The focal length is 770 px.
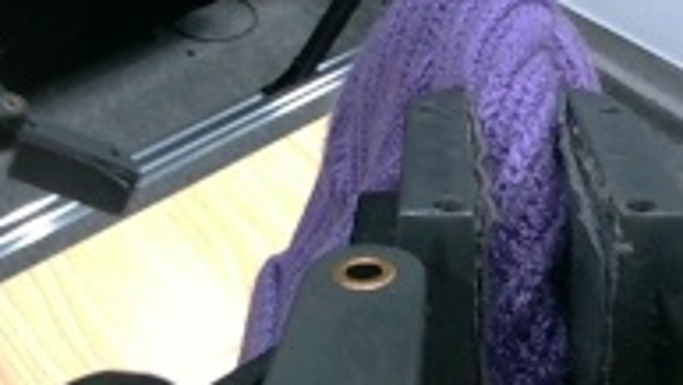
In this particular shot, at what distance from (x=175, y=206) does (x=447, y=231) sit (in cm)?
55.7

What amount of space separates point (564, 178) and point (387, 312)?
39 mm

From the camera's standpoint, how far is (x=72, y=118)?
1.64m

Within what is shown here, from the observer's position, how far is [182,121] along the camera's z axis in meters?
1.62

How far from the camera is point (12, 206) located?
4.769 feet

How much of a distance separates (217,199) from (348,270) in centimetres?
55.7

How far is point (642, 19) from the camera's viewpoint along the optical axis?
155.4 cm

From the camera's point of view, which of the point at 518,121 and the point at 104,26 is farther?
the point at 104,26

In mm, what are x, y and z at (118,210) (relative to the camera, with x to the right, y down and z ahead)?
(-75, 5, 281)

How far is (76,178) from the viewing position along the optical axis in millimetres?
273

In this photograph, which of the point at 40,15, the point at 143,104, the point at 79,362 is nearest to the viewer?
the point at 79,362

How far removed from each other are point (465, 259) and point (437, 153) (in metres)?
0.01

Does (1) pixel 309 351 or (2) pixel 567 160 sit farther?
(2) pixel 567 160

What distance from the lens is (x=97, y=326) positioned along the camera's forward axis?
54.9 centimetres

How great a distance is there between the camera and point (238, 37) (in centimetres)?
182.7

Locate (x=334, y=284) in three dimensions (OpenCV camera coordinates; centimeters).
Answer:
(0.0, 0.8, 6.9)

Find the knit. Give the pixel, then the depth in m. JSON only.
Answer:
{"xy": [521, 192], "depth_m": 0.094}

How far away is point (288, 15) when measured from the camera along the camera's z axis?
1.87 metres
